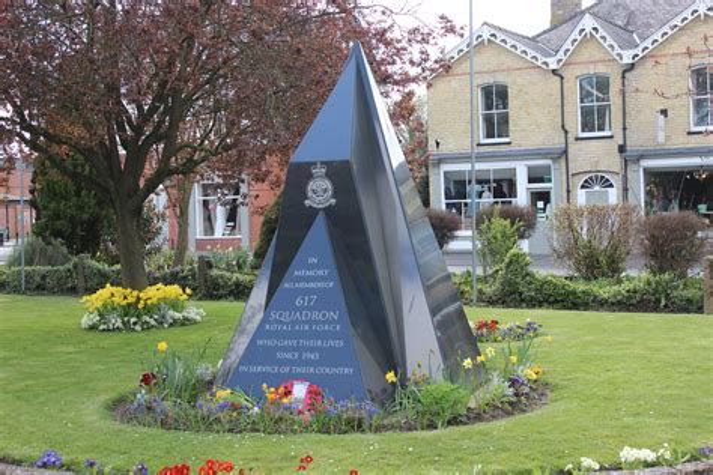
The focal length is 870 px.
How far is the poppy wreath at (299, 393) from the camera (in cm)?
756.6
